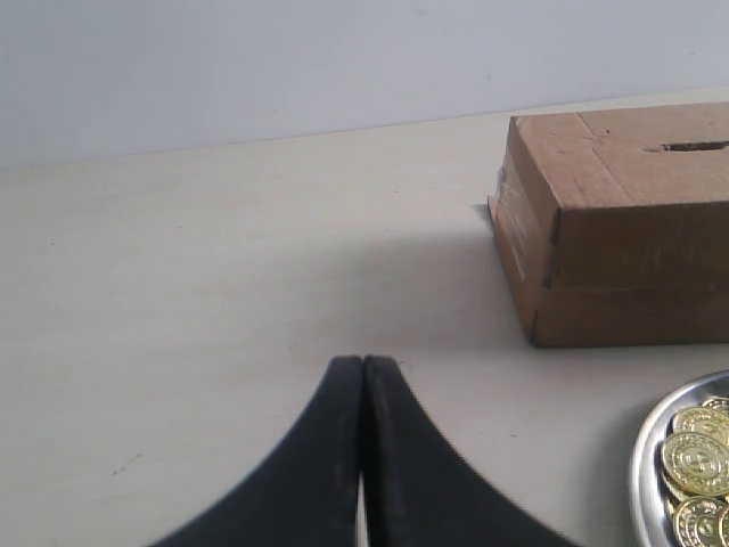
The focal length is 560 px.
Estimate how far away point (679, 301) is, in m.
0.33
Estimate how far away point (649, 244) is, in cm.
31.0
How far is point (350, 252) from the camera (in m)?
0.47
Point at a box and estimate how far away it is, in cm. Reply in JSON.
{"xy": [621, 239], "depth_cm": 30.8}
